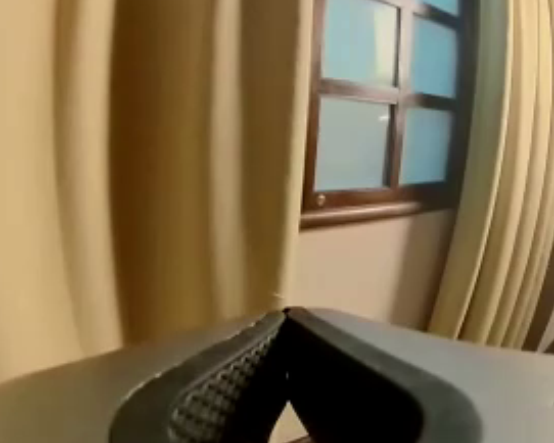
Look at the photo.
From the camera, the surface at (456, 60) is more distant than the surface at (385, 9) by 14.7 centimeters.
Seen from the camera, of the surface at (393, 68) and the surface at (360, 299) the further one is the surface at (360, 299).
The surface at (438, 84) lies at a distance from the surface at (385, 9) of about 28.7 centimeters.
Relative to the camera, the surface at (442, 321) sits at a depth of 97.8 centimeters.
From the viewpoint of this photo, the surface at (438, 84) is 77.5 centimeters away.
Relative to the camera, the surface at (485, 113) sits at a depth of 72.2 centimeters.
